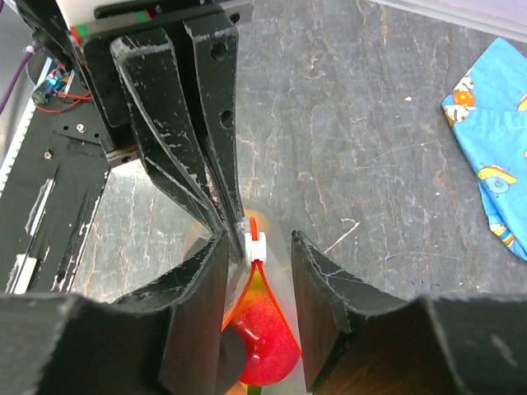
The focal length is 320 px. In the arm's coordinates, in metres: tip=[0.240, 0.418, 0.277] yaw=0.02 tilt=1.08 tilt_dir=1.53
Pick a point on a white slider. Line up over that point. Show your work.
White slider: pixel (254, 243)
Going straight down, the gripper lands at: (259, 234)
Gap right in the picture ≈ -0.003 m
Gap up in the picture ≈ -0.004 m
Picture right, in the arm's axes = (cos(yaw), sin(yaw)) = (cos(0.02), sin(0.02)) = (1.000, 0.020)
Picture up, in the arm's axes = (-sin(yaw), cos(yaw)) = (-0.020, 1.000)
Move = gap right · picture right + gap up · picture up = -0.003 · (1.000, 0.020) + (-0.004) · (-0.020, 1.000) = (-0.003, -0.004) m
Goal = tip + move = (0.240, 0.418) + (-0.003, -0.004) = (0.237, 0.414) m
Length of the move = √((-0.003)² + (-0.004)²) = 0.005 m
Lined up before moving (within 0.02 m)? 0.005 < 0.02, so yes
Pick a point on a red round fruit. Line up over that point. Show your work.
Red round fruit: pixel (265, 346)
Going straight down, the gripper lands at: (259, 234)
Gap right in the picture ≈ 0.016 m
Gap up in the picture ≈ -0.077 m
Picture right, in the arm's axes = (cos(yaw), sin(yaw)) = (cos(0.02), sin(0.02)) = (1.000, 0.020)
Picture up, in the arm's axes = (-sin(yaw), cos(yaw)) = (-0.020, 1.000)
Move = gap right · picture right + gap up · picture up = 0.016 · (1.000, 0.020) + (-0.077) · (-0.020, 1.000) = (0.018, -0.077) m
Goal = tip + move = (0.240, 0.418) + (0.018, -0.077) = (0.258, 0.341) m
Length of the move = √(0.018² + (-0.077)²) = 0.079 m
Lined up before moving (within 0.02 m)? 0.079 ≥ 0.02, so no
